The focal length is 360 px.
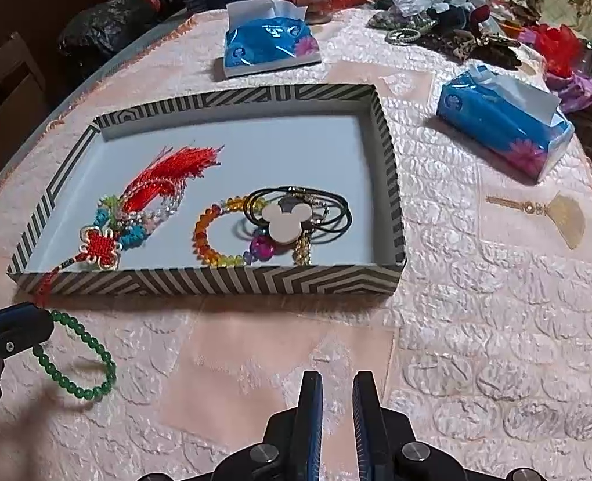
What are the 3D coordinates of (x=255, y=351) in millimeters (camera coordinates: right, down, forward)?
(-26, 70, 219)

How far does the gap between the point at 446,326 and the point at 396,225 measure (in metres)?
0.076

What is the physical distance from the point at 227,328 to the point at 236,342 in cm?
1.3

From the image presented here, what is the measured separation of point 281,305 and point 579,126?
186.8 centimetres

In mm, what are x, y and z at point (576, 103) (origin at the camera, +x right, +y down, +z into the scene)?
(1254, -701, 1199)

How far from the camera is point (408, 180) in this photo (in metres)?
0.304

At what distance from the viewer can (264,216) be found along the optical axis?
0.265 metres

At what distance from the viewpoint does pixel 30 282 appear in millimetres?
246

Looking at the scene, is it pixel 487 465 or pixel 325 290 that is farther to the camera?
pixel 325 290

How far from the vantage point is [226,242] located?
10.79 inches

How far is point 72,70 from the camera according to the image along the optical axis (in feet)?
2.373

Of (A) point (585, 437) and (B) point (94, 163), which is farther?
(B) point (94, 163)

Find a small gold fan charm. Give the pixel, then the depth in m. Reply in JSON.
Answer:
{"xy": [553, 214], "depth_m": 0.267}

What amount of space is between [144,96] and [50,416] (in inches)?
16.97

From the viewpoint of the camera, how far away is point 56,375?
176 mm

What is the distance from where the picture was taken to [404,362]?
205 millimetres

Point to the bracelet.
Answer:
(86, 365)

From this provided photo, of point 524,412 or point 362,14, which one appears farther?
point 362,14

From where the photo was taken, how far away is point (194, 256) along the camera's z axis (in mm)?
269
